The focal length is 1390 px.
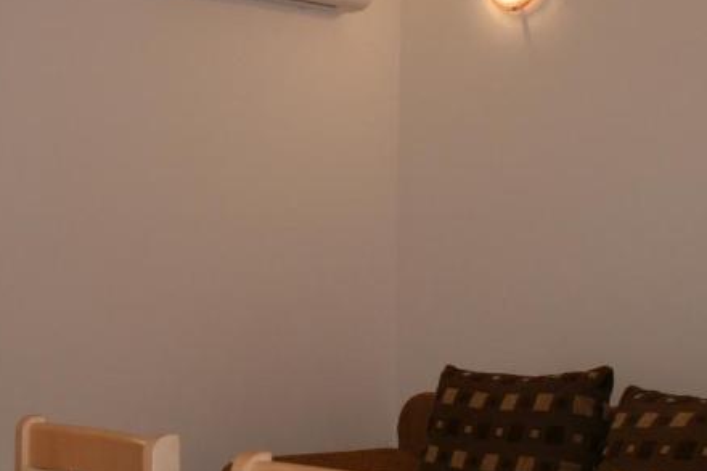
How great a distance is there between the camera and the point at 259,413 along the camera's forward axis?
4.82 meters

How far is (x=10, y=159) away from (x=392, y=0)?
1.63m

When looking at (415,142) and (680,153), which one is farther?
(415,142)

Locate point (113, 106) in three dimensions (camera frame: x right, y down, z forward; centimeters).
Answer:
(-78, -42, 453)

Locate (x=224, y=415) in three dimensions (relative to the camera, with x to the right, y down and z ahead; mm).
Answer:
(-443, 616, 4727)

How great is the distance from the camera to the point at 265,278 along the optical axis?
15.9 feet

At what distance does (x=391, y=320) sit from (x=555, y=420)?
4.46 feet

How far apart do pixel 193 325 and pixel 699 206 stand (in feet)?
5.63

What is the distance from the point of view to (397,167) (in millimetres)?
5196

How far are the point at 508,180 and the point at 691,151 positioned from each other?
79 centimetres

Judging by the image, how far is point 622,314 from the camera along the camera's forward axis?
14.0 ft

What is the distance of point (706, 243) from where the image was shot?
4.01 metres

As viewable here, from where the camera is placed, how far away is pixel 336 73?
5048 millimetres

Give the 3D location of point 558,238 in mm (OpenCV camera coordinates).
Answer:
(663, 11, 4504)

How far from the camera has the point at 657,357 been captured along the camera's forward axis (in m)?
4.13

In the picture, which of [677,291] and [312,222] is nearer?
[677,291]

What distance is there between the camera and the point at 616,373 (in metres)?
4.27

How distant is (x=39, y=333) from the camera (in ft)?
14.3

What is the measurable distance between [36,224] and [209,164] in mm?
658

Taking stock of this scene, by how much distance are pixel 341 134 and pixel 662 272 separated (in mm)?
1418
